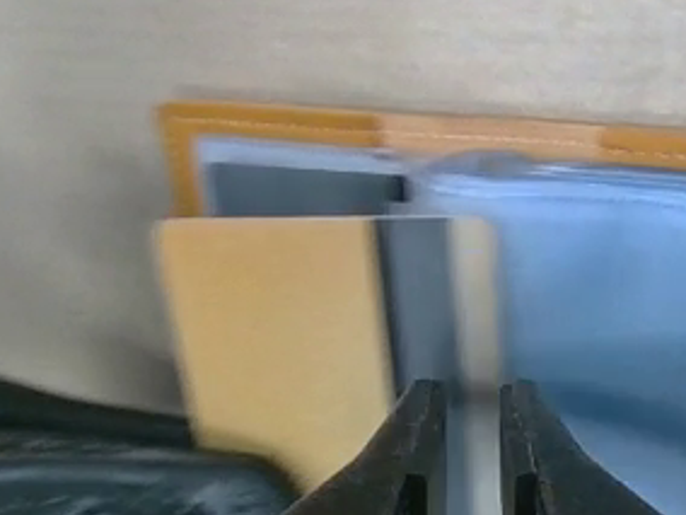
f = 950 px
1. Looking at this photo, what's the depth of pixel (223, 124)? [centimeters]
19.2 cm.
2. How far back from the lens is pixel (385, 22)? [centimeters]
16.4 cm.
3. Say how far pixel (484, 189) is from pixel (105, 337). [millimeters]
142 mm.
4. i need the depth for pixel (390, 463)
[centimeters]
10.6 cm.
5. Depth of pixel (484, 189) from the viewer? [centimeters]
14.8 cm.
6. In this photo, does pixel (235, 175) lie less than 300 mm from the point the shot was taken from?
Yes.
